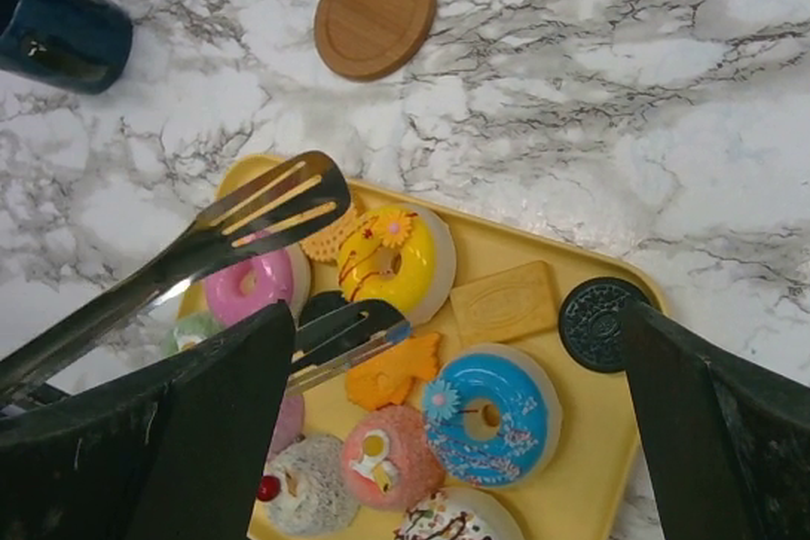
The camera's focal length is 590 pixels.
Input: Sweeping a vertical line from the image's left edge toward its right, would it reach the dark-blue mug at <64, 36> before the yellow doughnut at <397, 256>?
Output: Yes.
Input: Were the wrist camera rolled upside down about its lens axis, would the yellow doughnut at <397, 256> show up to the right or left of the dark-blue mug at <64, 36>?
Output: Left.
Input: Is the tray at <567, 506> farther from the right or left edge of the photo?
Output: Left.
Input: With columns numbered from the right edge, is the column shift that would bring the tray at <567, 506> to the centre positive or negative?
Output: Positive.
